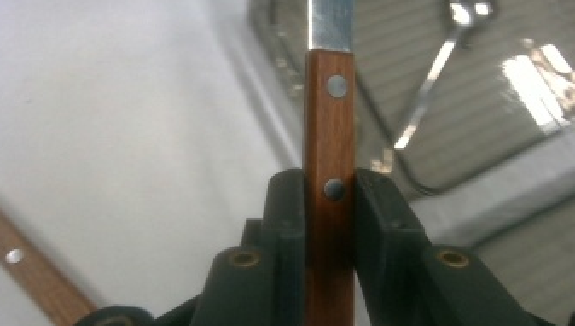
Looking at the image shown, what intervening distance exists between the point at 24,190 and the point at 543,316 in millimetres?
285

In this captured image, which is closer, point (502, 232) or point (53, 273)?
point (53, 273)

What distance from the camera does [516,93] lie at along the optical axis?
0.247 meters

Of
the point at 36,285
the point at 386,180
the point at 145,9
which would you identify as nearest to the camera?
the point at 386,180

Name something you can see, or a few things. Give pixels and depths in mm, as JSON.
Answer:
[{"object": "knife", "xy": [328, 123], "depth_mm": 87}]

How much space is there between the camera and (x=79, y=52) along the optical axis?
8.37 inches

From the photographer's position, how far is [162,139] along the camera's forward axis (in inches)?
8.03

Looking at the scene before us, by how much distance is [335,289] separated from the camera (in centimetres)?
8.7

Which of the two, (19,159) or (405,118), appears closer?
(19,159)

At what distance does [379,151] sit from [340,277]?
0.143 meters

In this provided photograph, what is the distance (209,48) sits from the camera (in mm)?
225

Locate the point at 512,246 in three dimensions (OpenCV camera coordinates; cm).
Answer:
(13.2, 4.9, 21.3)

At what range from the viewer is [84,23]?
0.218 m

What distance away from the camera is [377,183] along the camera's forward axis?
8.7 cm

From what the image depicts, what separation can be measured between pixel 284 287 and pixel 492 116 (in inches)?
8.75

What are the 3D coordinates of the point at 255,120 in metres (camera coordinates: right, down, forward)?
(-0.018, -0.024, 0.215)

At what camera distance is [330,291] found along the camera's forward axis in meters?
0.087

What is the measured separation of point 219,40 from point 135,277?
0.467 feet
